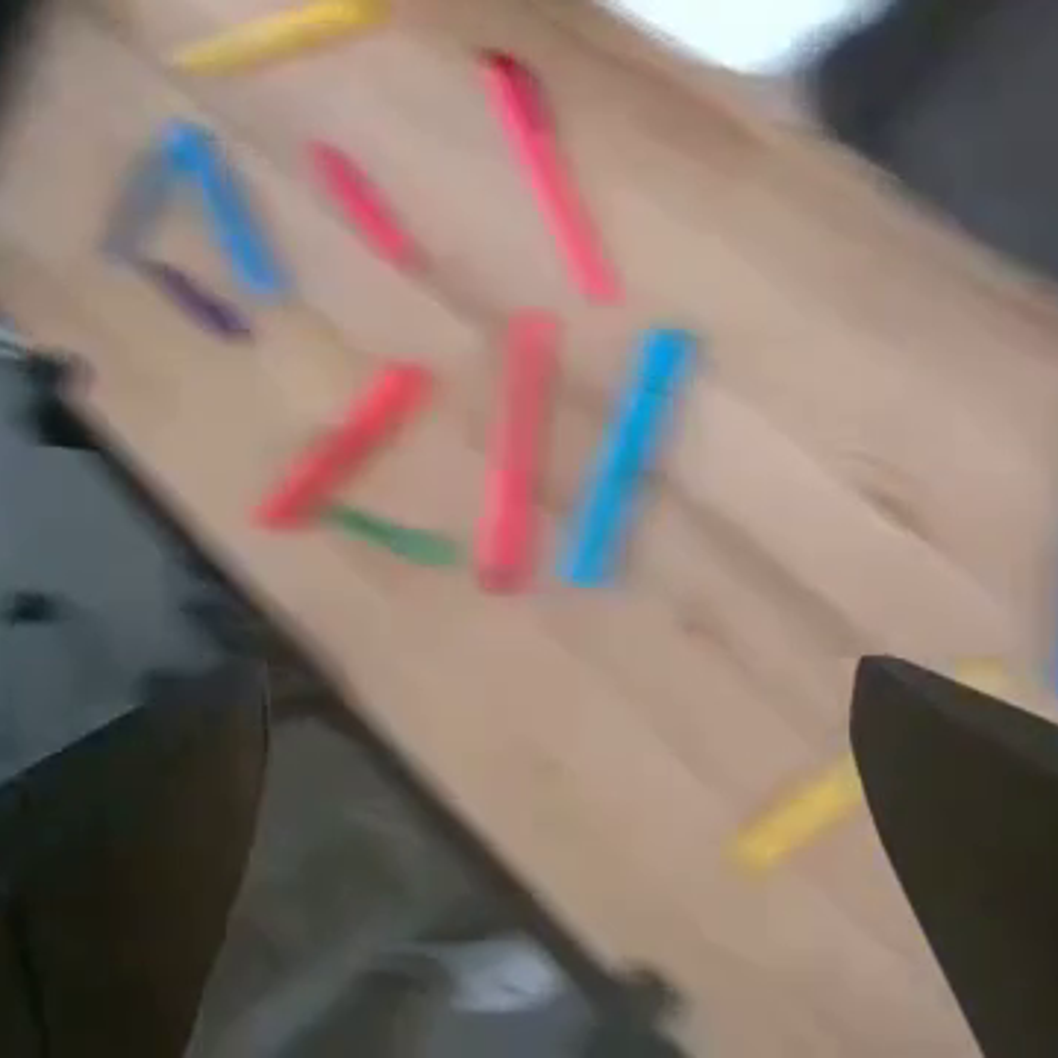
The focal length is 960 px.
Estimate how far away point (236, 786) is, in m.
0.095
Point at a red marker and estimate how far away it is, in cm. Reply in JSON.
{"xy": [339, 454], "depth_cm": 49.8}
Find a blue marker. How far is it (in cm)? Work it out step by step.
Pixel: (665, 357)
Endpoints: (580, 583), (673, 329)
Size in pixels = √((673 - 580)² + (583 - 329)²) = 270 px
Real size ≈ 12.2 cm
Depth = focal length × real size / size in pixels = 960 × 12.2 / 270 = 43.4 cm
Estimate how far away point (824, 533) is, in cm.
39.6
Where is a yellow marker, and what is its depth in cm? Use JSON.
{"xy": [233, 45], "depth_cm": 54.2}
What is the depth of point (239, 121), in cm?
54.3
